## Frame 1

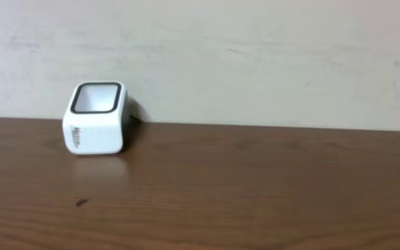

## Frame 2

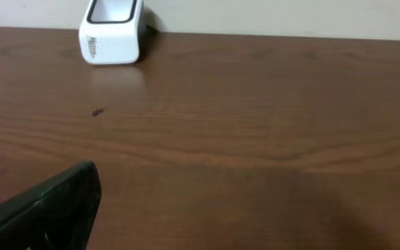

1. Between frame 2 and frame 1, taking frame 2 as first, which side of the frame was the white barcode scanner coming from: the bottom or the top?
The top
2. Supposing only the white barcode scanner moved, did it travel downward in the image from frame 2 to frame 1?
Yes
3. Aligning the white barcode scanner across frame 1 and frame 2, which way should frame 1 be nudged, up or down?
Up
